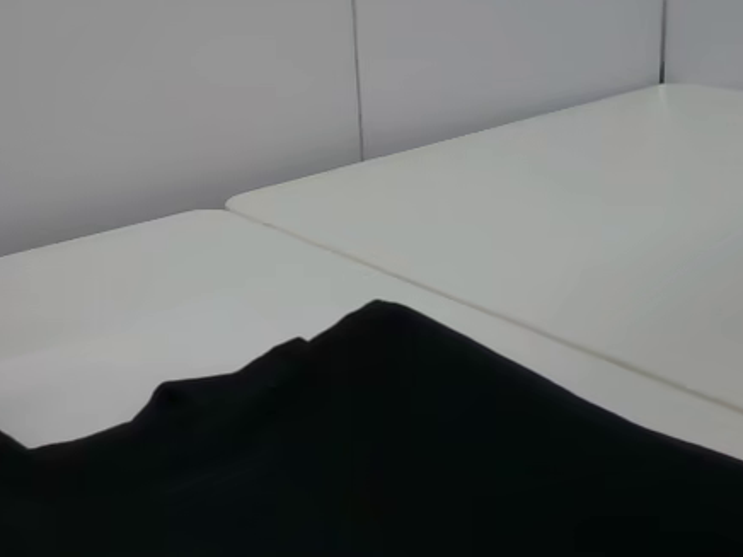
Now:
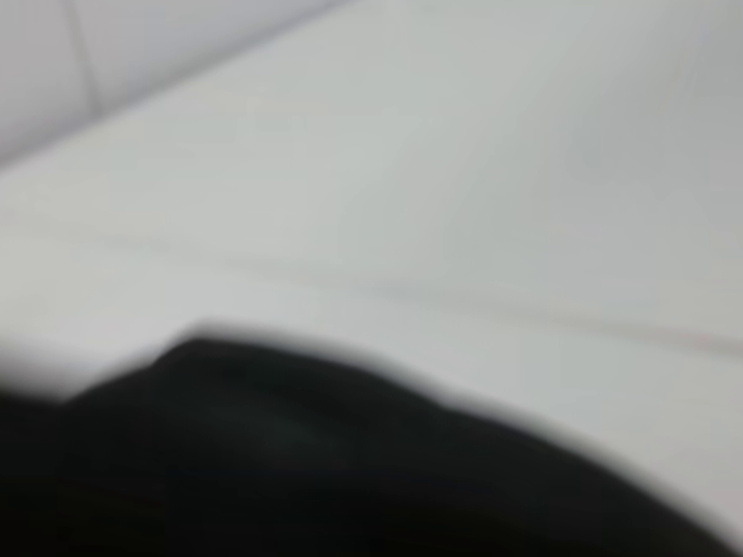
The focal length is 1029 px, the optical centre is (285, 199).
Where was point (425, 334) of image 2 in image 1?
[640, 386]
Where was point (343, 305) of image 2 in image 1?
[568, 344]
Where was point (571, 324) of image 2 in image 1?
out of view
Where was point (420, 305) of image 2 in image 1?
[640, 361]
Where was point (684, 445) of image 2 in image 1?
out of view
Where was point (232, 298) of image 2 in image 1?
[467, 315]
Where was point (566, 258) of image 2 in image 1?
out of view
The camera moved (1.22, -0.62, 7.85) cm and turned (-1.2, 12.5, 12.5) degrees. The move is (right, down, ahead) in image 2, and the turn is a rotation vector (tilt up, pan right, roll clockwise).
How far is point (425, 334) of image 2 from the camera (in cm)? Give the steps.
Match in image 1: (640, 386)
Lens distortion: small
Without the rotation = (640, 386) rotated by (1.2, -12.5, -12.5) degrees = (431, 302)
Parallax in y = 302 − 334 = -32 px
Pixels from centre = 302 − 199 = 103 px
Depth = (focal length × move down − pixels from centre × move ahead) ÷ parallax = (1029 × (-0.62) − 103 × 7.85) ÷ (-32) = (-637.98 − 808.55) ÷ (-32) = -1446.53 ÷ (-32) = 45.2 cm
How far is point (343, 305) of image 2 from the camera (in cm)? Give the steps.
Match in image 1: (568, 344)
Lens distortion: small
Without the rotation = (568, 344) rotated by (1.2, -12.5, -12.5) degrees = (359, 279)
Parallax in y = 279 − 305 = -26 px
Pixels from centre = 279 − 199 = 80 px
Depth = (focal length × move down − pixels from centre × move ahead) ÷ parallax = (1029 × (-0.62) − 80 × 7.85) ÷ (-26) = (-637.98 − 628) ÷ (-26) = -1265.98 ÷ (-26) = 48.7 cm
